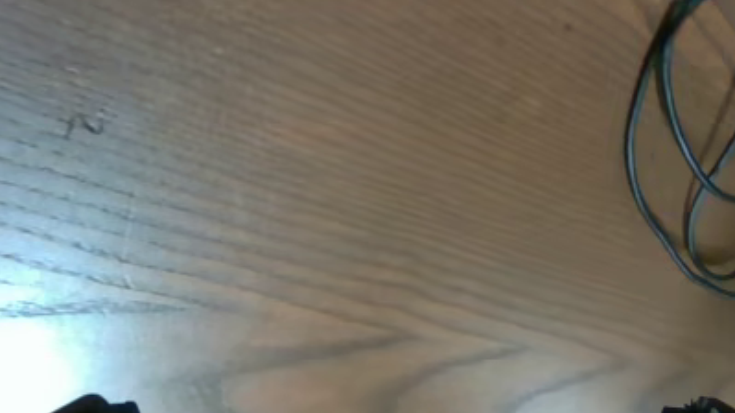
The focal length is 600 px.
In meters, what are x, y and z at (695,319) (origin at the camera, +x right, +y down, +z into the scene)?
(0.239, 0.083, 0.419)

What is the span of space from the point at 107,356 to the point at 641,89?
0.275 m

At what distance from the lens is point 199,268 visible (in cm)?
23.3

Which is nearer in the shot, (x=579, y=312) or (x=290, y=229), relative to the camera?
(x=290, y=229)

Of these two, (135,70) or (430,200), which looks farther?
(430,200)

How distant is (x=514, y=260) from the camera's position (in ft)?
1.014

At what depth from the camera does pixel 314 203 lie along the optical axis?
0.243m

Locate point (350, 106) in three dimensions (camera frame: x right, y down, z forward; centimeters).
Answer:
(-0.6, -3.9, 23.4)

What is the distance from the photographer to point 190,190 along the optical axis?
8.63 inches

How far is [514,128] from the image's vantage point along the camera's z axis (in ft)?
0.900

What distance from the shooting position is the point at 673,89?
1.028 feet

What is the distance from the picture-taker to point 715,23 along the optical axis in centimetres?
30.7

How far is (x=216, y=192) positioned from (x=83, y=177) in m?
0.044

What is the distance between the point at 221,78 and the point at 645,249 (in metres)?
0.276

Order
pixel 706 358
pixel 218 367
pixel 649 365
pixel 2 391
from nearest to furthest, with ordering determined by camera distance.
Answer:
pixel 2 391 → pixel 218 367 → pixel 649 365 → pixel 706 358

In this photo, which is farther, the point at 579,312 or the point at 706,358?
the point at 706,358

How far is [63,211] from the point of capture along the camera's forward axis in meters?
0.203

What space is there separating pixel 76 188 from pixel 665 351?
0.395 m

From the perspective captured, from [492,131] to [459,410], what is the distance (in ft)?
0.540

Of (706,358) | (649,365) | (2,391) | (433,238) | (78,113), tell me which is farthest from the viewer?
(706,358)

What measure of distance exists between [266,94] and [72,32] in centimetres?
6.3

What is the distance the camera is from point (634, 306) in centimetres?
37.7

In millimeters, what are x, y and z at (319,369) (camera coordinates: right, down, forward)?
(-22, 76, 279)
